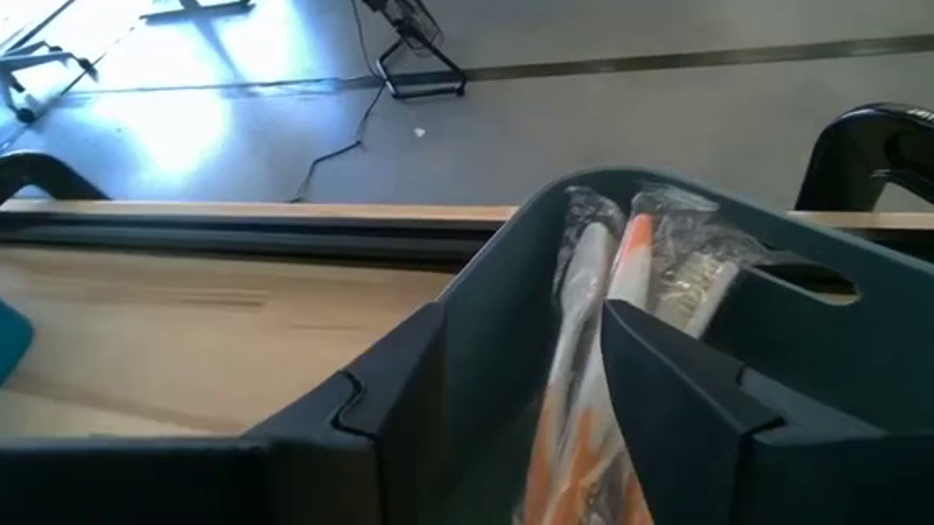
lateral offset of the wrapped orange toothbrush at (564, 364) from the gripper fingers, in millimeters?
Right by 14 mm.
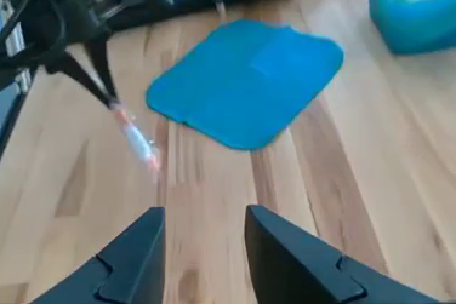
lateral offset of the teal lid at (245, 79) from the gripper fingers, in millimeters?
Right by 74 mm.
